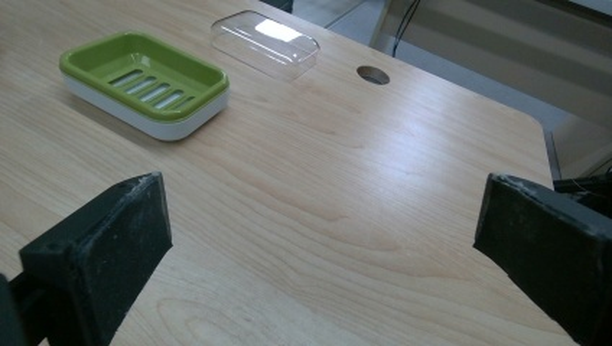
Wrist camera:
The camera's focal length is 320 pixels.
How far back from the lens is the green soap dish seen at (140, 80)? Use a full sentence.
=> The distance from the camera to the green soap dish seen at (140, 80) is 312 mm.
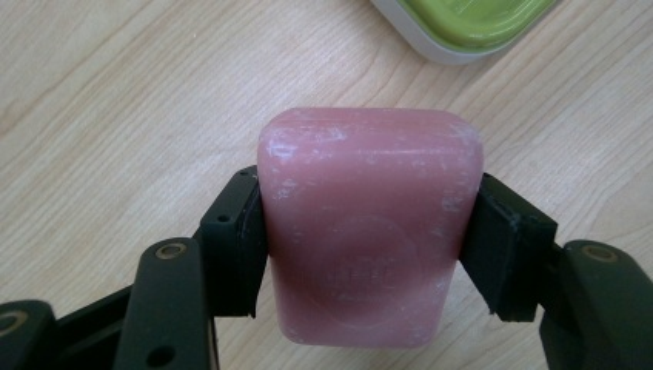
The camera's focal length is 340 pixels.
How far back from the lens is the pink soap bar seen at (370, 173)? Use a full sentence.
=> The distance from the camera to the pink soap bar seen at (370, 173) is 77 mm.
